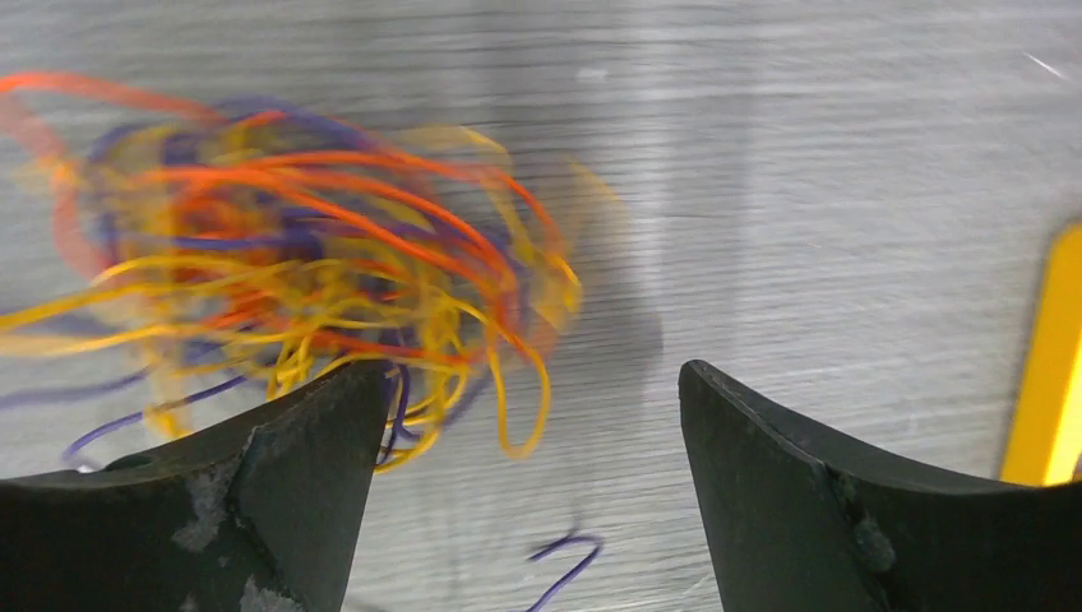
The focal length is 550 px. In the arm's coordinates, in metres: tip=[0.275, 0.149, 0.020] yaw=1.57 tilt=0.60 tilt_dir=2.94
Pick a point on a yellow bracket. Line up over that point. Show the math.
Yellow bracket: pixel (1046, 432)
Spot straight below the gripper: (528, 356)
Offset right in the image ≈ 0.176 m
Offset up in the image ≈ -0.034 m
Image right, in the arm's axes = (cos(yaw), sin(yaw)) = (cos(1.57), sin(1.57)) = (0.001, 1.000)
Image up, in the arm's axes = (-sin(yaw), cos(yaw)) = (-1.000, 0.001)
Move = offset right · image right + offset up · image up = 0.176 · (0.001, 1.000) + (-0.034) · (-1.000, 0.001) = (0.034, 0.176) m
Goal = tip + move = (0.275, 0.149) + (0.034, 0.176) = (0.309, 0.325) m
Length of the move = √(0.034² + 0.176²) = 0.179 m
Lined up before moving (within 0.02 m)? 0.179 ≥ 0.02, so no
